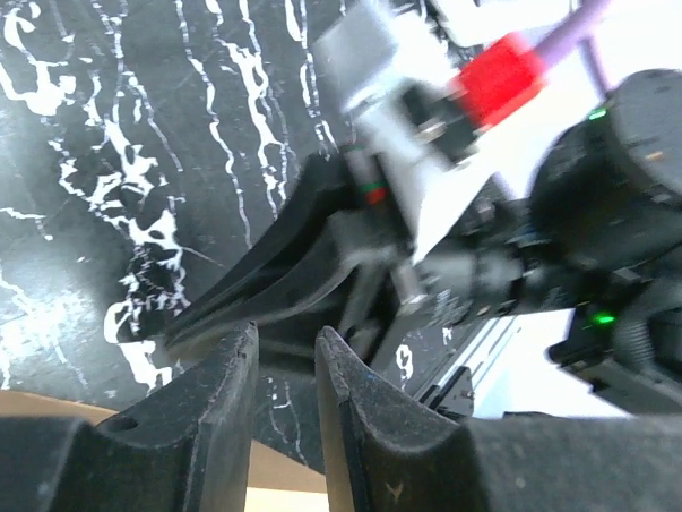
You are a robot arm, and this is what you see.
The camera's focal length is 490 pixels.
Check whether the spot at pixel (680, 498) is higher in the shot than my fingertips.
no
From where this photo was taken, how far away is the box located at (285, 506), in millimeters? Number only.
206
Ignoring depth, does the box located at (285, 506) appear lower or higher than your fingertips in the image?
lower
